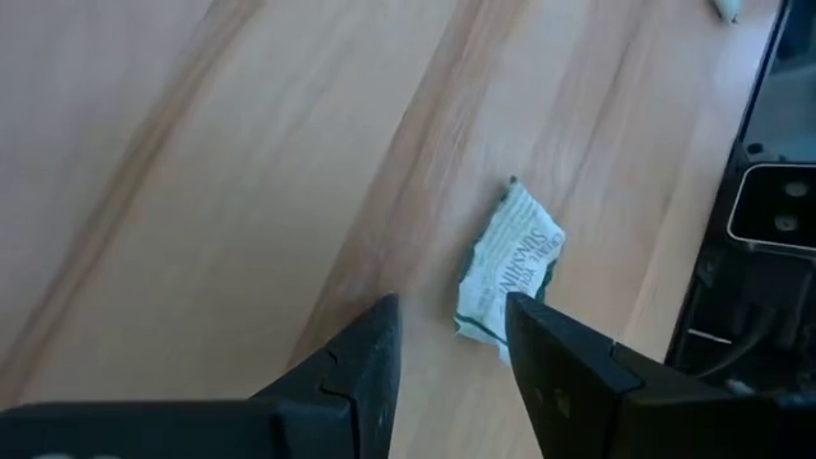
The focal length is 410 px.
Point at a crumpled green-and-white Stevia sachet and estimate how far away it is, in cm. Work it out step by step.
Pixel: (513, 270)
Endpoints: (475, 340), (539, 204)
Size in the image = sqrt((539 - 475)**2 + (340 - 204)**2) = 150 px
True size ~ 4.3 cm
Depth = focal length * true size / size in the image = 410 * 4.3 / 150 = 11.8 cm
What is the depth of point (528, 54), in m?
0.12
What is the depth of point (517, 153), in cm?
12.2
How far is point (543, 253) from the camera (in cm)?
12.2
